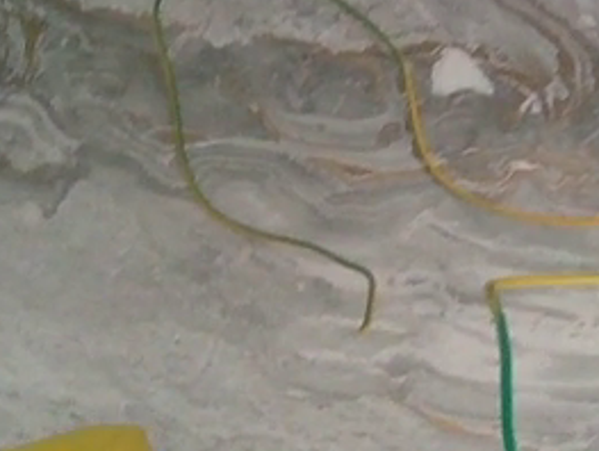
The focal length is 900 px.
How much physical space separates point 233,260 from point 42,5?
0.095 metres

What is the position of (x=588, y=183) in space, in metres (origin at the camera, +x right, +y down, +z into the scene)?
(0.097, -0.014, 0.292)

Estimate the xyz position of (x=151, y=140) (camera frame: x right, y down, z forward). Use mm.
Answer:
(-43, -26, 270)

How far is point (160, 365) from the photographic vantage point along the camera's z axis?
256 millimetres

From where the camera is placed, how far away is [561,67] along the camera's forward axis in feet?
0.987

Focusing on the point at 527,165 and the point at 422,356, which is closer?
the point at 422,356

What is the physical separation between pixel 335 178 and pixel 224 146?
0.035 metres

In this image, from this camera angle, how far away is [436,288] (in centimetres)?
27.4

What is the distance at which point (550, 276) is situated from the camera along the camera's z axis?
281mm

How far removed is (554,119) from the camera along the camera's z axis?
11.62 inches

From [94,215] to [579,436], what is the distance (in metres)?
0.158

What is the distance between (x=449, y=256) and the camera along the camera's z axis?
0.909ft

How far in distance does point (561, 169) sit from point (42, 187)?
0.162m

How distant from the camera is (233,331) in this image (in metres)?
0.261

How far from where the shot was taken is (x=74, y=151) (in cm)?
26.5

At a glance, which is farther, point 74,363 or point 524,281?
point 524,281

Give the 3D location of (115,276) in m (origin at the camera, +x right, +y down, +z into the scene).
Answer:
(-0.050, 0.014, 0.259)

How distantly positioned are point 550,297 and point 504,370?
28 millimetres

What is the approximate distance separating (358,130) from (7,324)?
114 mm

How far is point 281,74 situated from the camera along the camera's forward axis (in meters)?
0.282
